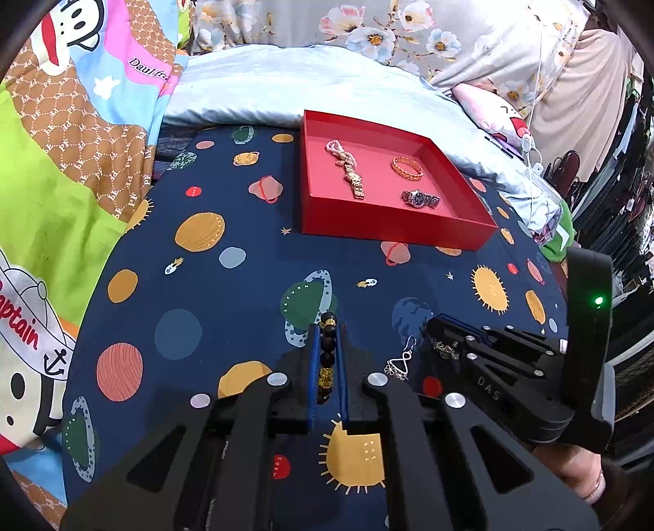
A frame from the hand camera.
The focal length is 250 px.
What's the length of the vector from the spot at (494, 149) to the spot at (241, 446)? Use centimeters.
95.1 cm
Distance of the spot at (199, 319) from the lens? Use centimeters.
17.5 cm
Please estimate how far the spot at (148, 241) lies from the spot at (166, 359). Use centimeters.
12.3 cm
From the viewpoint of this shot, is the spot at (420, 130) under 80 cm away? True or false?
true
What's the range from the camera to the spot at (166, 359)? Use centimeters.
14.9 cm
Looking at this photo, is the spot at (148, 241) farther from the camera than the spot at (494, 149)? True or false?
false
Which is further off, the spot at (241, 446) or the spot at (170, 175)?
the spot at (170, 175)
